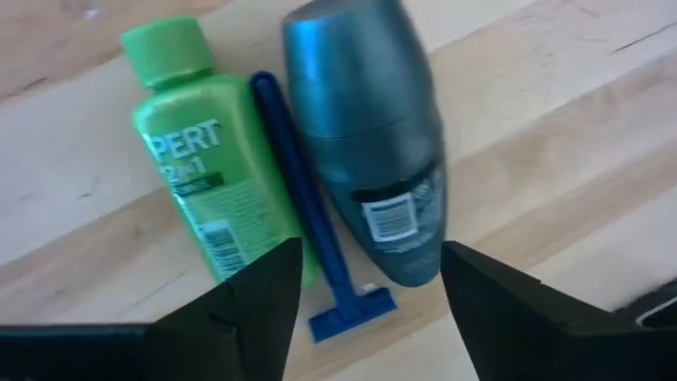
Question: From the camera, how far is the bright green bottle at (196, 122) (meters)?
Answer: 0.099 m

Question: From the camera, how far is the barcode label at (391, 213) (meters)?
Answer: 0.114 m

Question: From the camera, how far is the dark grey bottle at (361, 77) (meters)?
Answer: 0.088 m

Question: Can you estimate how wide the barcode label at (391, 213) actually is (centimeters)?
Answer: 1.6 cm

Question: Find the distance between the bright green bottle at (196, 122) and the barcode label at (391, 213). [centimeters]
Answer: 6.7 cm

